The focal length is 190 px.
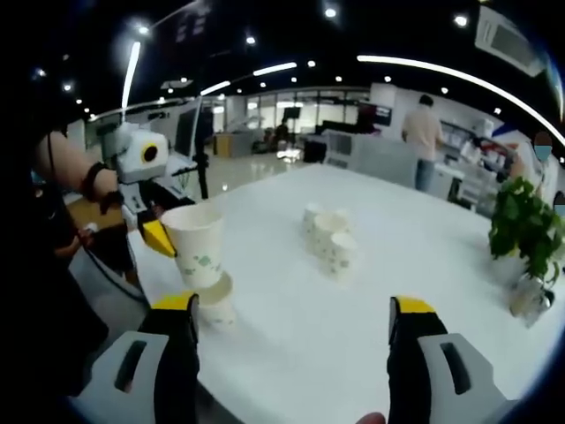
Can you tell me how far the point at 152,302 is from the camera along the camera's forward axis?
0.26 meters

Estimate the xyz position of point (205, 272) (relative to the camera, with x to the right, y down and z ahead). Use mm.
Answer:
(-94, 62, 181)

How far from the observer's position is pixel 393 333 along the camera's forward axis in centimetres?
7.3

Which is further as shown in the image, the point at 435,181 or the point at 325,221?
the point at 435,181

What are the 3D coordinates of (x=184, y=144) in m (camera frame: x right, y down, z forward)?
(-0.412, -0.273, 0.600)

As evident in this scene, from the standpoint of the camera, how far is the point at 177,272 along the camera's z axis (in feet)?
1.12

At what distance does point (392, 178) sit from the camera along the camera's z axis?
104.2 cm

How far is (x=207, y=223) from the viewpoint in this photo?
200 millimetres

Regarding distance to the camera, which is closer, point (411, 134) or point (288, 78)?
point (411, 134)

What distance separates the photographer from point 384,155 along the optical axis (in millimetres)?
1047

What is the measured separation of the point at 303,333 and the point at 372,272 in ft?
0.69

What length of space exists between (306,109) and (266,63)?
6.472 feet

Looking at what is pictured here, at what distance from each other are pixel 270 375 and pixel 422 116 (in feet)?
9.05

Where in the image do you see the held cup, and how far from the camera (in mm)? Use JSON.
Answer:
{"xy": [197, 246], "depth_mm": 164}

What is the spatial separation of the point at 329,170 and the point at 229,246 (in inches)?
34.42

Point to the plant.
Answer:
(525, 238)

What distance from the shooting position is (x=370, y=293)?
0.32 m

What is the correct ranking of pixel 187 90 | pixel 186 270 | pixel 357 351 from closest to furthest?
1. pixel 186 270
2. pixel 357 351
3. pixel 187 90

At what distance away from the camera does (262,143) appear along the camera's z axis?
5217 mm
